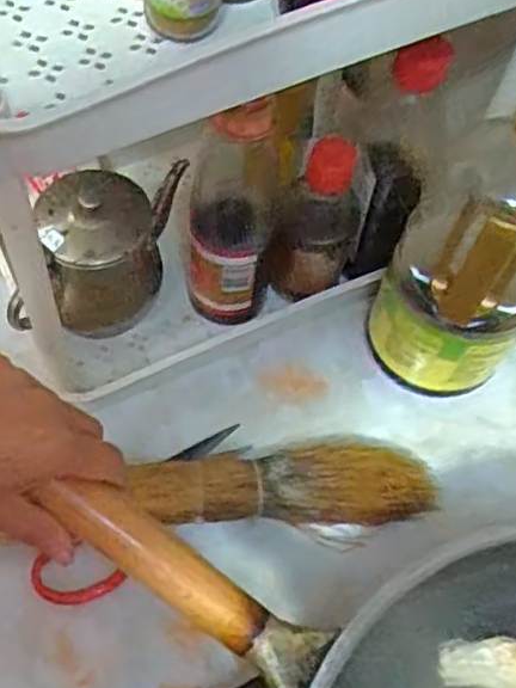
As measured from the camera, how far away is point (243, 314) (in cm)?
59.5

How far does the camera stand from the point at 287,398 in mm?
582

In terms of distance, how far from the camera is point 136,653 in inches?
19.05

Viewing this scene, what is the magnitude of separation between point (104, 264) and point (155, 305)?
98 millimetres

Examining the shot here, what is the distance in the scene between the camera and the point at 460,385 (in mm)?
558

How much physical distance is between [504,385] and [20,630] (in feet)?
1.266

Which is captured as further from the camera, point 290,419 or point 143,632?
point 290,419

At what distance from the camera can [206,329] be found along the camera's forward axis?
60.3 cm

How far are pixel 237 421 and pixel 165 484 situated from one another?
94 mm

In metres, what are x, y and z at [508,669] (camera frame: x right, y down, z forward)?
(0.130, 0.171, 0.427)

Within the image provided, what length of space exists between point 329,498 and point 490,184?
0.721 ft

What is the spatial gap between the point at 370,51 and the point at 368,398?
28.7 centimetres

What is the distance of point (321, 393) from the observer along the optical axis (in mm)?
588

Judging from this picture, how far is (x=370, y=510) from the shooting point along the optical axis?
20.16 inches

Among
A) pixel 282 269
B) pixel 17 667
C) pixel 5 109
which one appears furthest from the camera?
pixel 282 269

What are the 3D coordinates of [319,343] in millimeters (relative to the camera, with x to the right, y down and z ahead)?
(46, -1, 599)

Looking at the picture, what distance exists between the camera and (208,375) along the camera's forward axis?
58.3 cm

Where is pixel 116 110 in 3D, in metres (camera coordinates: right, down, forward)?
(-0.061, -0.101, 0.318)

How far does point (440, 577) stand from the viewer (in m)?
0.404

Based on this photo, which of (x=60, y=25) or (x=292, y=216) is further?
(x=292, y=216)

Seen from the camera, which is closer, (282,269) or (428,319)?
(428,319)

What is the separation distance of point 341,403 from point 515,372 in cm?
13.2

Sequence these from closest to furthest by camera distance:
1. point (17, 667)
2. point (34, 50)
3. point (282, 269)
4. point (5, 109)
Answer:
1. point (5, 109)
2. point (34, 50)
3. point (17, 667)
4. point (282, 269)
